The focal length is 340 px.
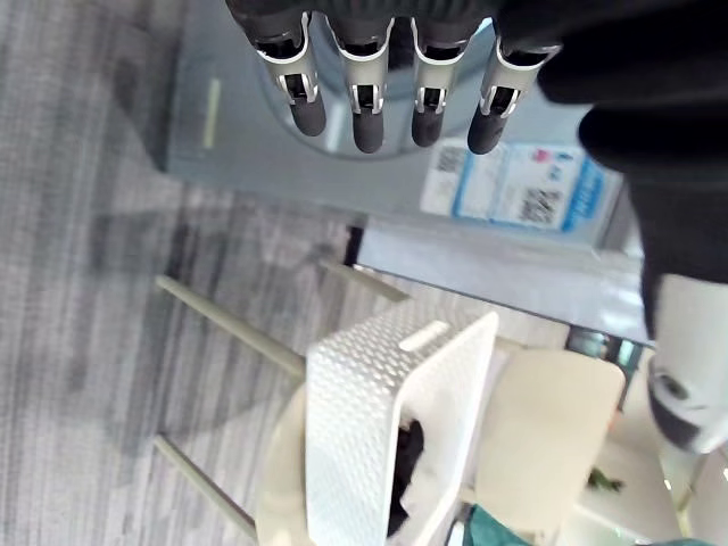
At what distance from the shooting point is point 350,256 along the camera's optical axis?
105.2 cm

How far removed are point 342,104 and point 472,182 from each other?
177mm

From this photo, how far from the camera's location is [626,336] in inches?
26.56

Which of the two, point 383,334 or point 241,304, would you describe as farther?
point 241,304

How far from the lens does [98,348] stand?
23.53 inches

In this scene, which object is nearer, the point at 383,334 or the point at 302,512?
the point at 383,334

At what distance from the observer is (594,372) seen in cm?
59.9

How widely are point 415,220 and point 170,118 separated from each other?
0.54m

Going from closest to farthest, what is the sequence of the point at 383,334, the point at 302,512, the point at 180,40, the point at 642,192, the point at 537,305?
the point at 642,192
the point at 383,334
the point at 302,512
the point at 180,40
the point at 537,305

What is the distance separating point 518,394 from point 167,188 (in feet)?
2.44

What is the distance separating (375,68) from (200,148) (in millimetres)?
493

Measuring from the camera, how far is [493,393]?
26.01 inches

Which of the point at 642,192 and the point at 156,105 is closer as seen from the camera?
the point at 642,192

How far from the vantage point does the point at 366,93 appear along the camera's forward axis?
0.467ft

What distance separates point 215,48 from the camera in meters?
0.50

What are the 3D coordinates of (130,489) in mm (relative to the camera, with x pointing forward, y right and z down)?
(703, -510, 433)

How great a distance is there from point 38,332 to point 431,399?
62.3 centimetres

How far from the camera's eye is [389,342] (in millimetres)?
380

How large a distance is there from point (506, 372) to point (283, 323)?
1.889 feet

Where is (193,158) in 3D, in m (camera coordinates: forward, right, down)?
(0.536, -0.285, -0.190)

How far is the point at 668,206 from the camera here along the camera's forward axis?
9.9cm

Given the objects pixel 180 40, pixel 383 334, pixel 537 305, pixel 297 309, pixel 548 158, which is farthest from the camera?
pixel 297 309

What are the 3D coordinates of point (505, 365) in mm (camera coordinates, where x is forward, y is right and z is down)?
(647, 243, 160)
